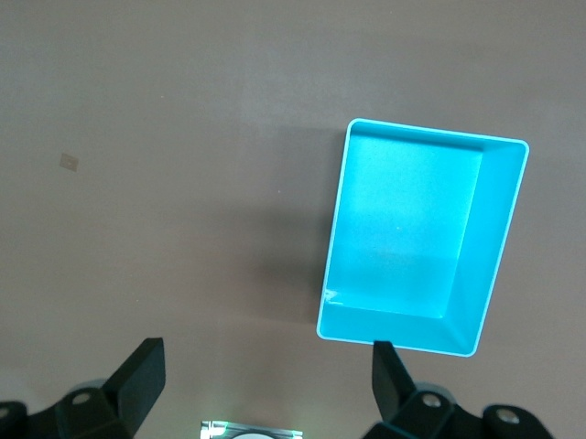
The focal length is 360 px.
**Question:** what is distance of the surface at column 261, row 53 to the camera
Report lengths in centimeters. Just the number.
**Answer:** 53.9

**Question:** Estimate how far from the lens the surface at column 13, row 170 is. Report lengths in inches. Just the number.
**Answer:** 23.2

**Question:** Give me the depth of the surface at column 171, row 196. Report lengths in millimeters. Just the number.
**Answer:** 591

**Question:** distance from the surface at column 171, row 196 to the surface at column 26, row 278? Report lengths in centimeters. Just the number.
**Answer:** 31.5

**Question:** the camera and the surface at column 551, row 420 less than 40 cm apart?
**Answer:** No

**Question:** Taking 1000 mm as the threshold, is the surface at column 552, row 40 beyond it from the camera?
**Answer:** No

